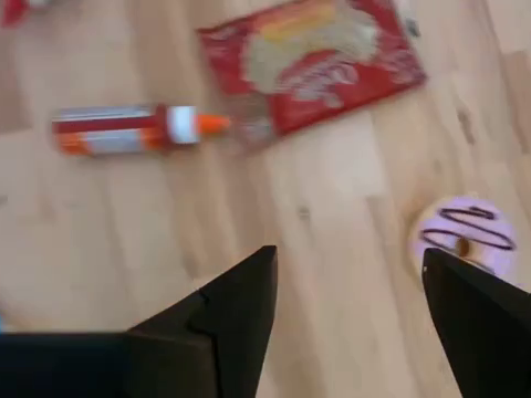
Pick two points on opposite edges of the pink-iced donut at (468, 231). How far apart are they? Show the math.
Actual size ≈ 8.5 cm
Edge pixels: (410, 233), (515, 241)
Size in the image = √((515 − 410)² + (241 − 233)²) = 105 px
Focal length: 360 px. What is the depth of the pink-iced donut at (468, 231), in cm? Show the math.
Depth = focal length × actual size ÷ size in the image = 360 × 8.5 ÷ 105 = 29.1 cm
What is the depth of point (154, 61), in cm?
29.1
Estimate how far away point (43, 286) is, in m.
0.272
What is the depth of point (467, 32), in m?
0.317
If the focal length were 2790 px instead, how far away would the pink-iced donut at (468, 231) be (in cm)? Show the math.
Depth = focal length × actual size ÷ size in the image = 2790 × 8.5 ÷ 105 = 225.9 cm
